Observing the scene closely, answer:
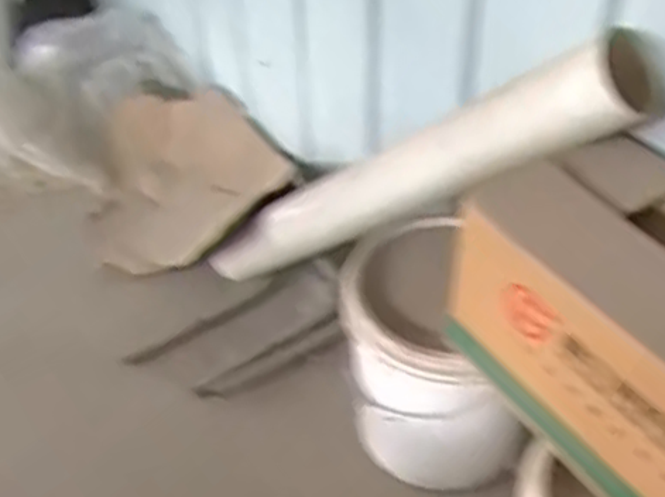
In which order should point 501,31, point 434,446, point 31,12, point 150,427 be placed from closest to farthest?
point 501,31 → point 434,446 → point 150,427 → point 31,12

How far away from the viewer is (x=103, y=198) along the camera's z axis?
214.5 centimetres

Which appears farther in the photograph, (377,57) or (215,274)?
(215,274)

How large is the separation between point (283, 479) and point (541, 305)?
982mm

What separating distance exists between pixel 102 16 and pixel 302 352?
1.270 metres

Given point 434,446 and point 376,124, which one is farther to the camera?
point 376,124

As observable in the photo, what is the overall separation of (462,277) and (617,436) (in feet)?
0.850

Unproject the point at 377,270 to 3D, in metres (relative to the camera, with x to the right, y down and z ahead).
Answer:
(0.071, 0.035, 1.319)

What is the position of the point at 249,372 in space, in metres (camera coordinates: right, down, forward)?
(-0.170, 0.252, 1.698)

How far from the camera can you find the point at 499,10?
124.7cm

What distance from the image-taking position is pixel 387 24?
1.495 meters

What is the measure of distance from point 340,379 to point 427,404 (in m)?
0.412

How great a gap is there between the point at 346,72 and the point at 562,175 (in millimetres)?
949

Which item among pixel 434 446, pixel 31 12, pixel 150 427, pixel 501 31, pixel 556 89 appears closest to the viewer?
pixel 556 89

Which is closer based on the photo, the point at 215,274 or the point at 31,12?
the point at 215,274

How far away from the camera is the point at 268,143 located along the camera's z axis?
226.5 centimetres

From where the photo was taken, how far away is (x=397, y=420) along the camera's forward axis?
139.1 cm

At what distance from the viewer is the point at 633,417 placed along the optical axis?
88.3 centimetres

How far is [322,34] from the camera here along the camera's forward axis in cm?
185.0

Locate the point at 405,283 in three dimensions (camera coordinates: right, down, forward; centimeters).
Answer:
(11.3, 5.3, 128.8)

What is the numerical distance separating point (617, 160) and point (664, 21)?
6.51 inches

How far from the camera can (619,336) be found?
2.787 ft

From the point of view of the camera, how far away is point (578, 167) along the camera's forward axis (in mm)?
1042
